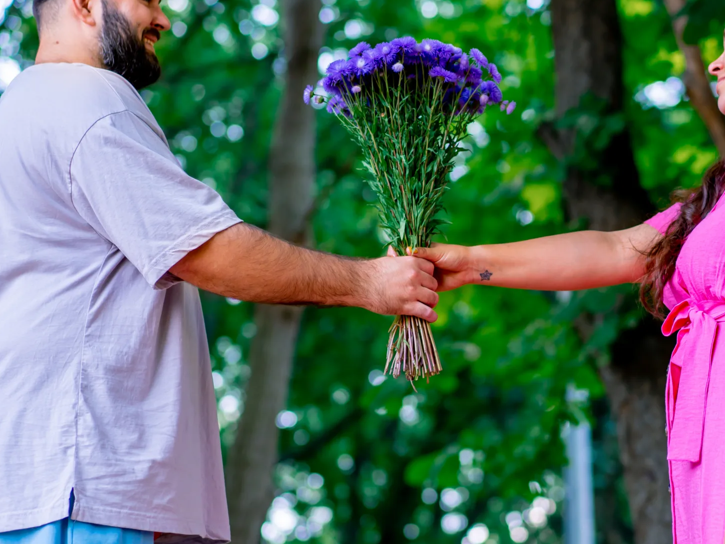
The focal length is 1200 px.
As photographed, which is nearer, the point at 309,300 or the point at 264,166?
the point at 309,300

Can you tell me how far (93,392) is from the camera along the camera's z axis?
2.40 metres

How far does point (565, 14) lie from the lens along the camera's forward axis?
5485mm

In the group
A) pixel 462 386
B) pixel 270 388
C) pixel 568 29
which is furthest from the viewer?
pixel 462 386

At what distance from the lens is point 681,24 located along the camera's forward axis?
472 centimetres

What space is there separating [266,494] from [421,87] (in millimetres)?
5006

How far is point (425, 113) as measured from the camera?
2958mm

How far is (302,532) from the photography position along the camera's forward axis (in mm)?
17238

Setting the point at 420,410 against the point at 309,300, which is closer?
the point at 309,300

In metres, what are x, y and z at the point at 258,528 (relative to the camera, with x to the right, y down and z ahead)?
(-0.64, 1.58, 7.48)

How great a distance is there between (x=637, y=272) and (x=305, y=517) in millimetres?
14254

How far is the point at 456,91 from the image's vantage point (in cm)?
299

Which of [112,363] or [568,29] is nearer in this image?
[112,363]

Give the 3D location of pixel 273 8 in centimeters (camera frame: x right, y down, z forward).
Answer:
(-95, -283, 1291)

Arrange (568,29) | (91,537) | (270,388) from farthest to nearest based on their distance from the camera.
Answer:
(270,388), (568,29), (91,537)

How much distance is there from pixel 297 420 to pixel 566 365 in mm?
9920

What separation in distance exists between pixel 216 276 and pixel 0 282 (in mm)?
435

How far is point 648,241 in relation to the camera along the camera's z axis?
3.09 meters

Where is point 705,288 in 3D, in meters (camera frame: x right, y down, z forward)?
(0.73, 0.04, 2.50)

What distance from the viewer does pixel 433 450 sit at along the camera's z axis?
1231cm

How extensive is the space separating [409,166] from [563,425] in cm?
373

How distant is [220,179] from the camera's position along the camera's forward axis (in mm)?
12893

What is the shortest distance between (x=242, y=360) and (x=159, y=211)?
12273mm
